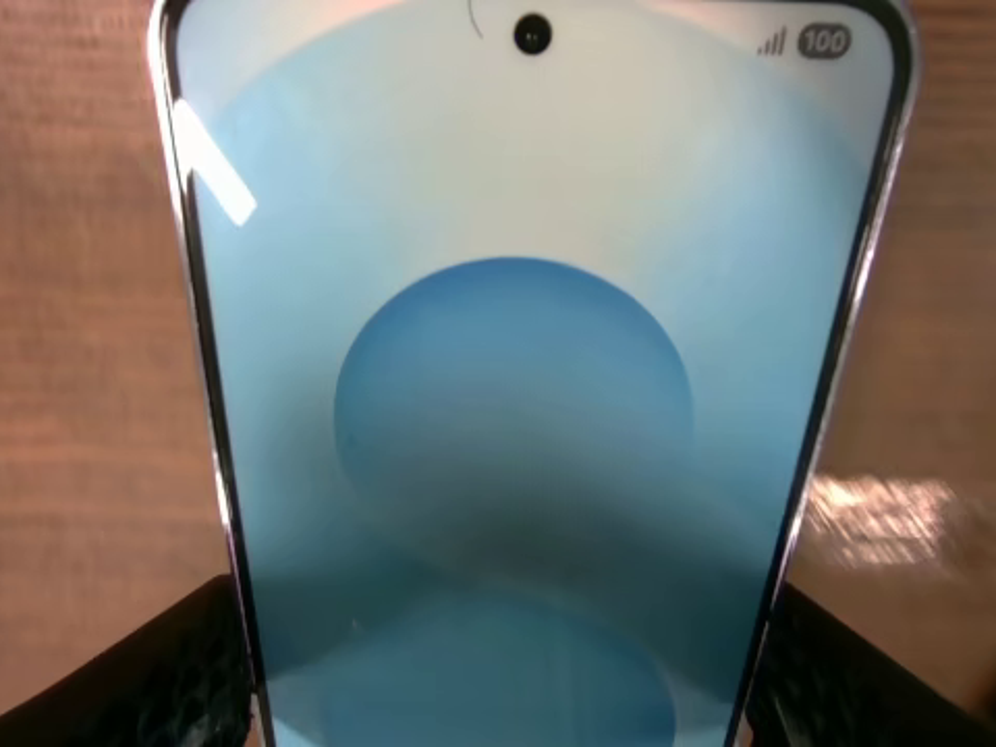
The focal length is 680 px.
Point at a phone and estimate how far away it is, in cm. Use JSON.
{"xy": [532, 200], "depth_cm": 6.3}
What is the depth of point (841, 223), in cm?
6.5
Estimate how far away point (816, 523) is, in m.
0.11
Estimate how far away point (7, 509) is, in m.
0.12
